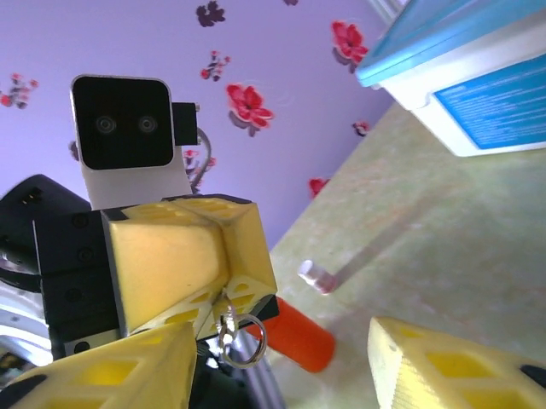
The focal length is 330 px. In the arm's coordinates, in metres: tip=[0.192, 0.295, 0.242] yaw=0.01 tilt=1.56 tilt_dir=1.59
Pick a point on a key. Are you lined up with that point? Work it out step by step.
Key: at (222, 322)
Spot straight below the gripper: (281, 335)
Gap right in the picture ≈ -0.018 m
Gap up in the picture ≈ 0.011 m
Picture right, in the arm's axes = (cos(yaw), sin(yaw)) = (cos(0.01), sin(0.01)) = (1.000, 0.010)
Picture up, in the arm's axes = (-sin(yaw), cos(yaw)) = (-0.010, 1.000)
Move = gap right × picture right + gap up × picture up = -0.018 × (1.000, 0.010) + 0.011 × (-0.010, 1.000) = (-0.018, 0.011) m
Target = tip + move = (0.192, 0.295) + (-0.018, 0.011) = (0.174, 0.306) m
Length of the move = √((-0.018)² + 0.011²) = 0.021 m
Lined up (within 0.02 m)? 0.021 ≥ 0.02, so no
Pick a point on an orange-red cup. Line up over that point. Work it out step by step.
Orange-red cup: at (299, 338)
Spot straight below the gripper: (281, 335)
Gap right in the picture ≈ -0.136 m (as if seen from straight overhead; perspective puts the point's pixel right of the landing spot)
Gap up in the picture ≈ 0.197 m
Picture right, in the arm's axes = (cos(yaw), sin(yaw)) = (cos(0.01), sin(0.01)) = (1.000, 0.010)
Picture up, in the arm's axes = (-sin(yaw), cos(yaw)) = (-0.010, 1.000)
Move = gap right × picture right + gap up × picture up = -0.136 × (1.000, 0.010) + 0.197 × (-0.010, 1.000) = (-0.138, 0.196) m
Target = tip + move = (0.192, 0.295) + (-0.138, 0.196) = (0.054, 0.491) m
Length of the move = √((-0.138)² + 0.196²) = 0.240 m
Lined up to begin with (within 0.02 m)? 0.240 ≥ 0.02, so no
